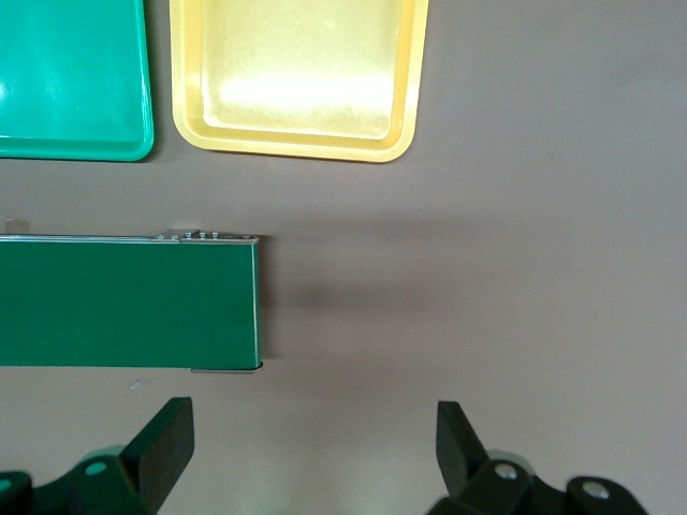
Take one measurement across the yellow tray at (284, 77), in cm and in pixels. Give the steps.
True span ≈ 26.3 cm
Edges: (173, 81), (419, 81)
Span in the image = 419 − 173 = 246 px
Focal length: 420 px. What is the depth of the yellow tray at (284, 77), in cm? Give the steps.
Distance = focal length × true span / span in the image = 420 × 26.3 / 246 = 44.9 cm
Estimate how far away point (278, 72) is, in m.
0.464
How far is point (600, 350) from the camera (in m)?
0.555
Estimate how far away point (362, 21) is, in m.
0.451
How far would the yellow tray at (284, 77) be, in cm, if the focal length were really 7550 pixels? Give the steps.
Distance = focal length × true span / span in the image = 7550 × 26.3 / 246 = 807.2 cm
